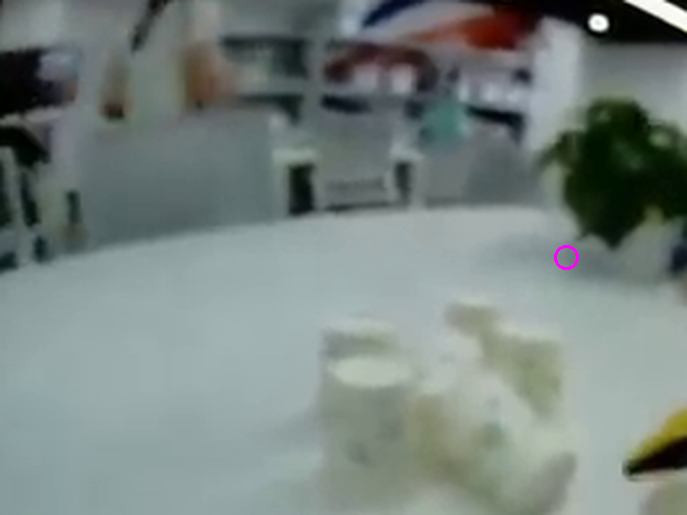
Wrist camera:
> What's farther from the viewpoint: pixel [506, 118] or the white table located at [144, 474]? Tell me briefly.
The farther one is pixel [506, 118].
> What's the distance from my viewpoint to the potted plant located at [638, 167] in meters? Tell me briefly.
Maybe 0.757 m.
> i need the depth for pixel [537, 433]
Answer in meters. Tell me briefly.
I'd estimate 0.307 m.
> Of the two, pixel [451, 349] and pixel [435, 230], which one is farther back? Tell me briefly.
Pixel [435, 230] is more distant.
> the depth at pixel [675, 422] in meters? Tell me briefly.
0.229 m, roughly.
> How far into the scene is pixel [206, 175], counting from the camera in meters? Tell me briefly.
Maybe 1.195 m.
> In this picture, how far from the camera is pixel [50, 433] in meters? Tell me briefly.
About 0.425 m from the camera.
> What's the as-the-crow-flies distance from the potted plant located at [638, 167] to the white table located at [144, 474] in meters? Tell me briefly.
About 0.764 m.
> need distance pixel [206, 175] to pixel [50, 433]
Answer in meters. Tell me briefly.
I'd say 0.833 m.
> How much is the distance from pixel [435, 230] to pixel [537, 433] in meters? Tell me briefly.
approx 0.860 m
